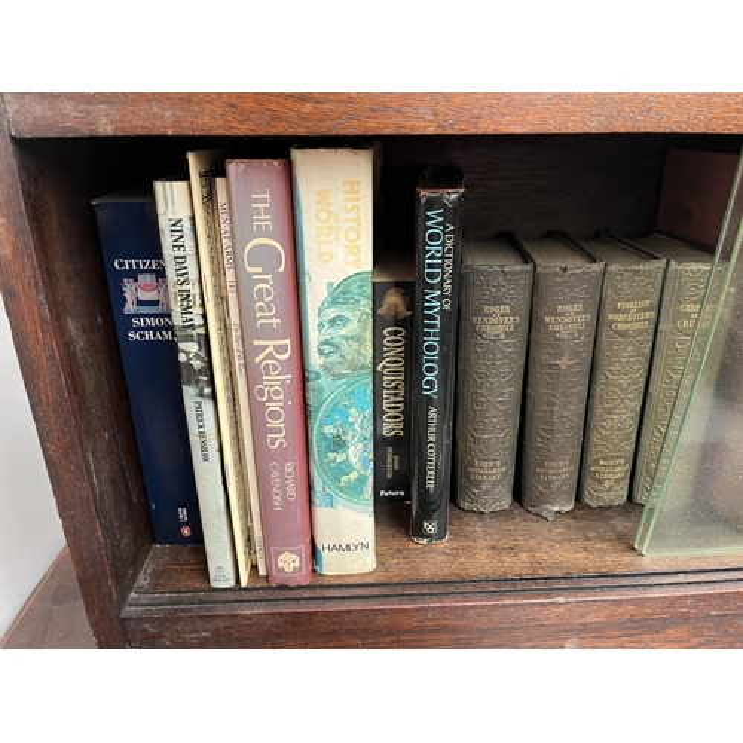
what depth is the leaning book at (220, 346) at
[cm] Roughly is fine. Digits only.

61

Depth to the illustrated book cover at (339, 348), please. [cm] Roughly is fine. Digits only.

61

Which is closest to the camera between pixel (193, 358) and pixel (46, 629)?

pixel (193, 358)

If I'm looking through this camera, how far away is the grey leather bound book at (557, 370), in cm? Roughly is fine. Digits only.

68

What is the depth value of pixel (644, 626), in cm? Roughly is fine. Digits only.

66

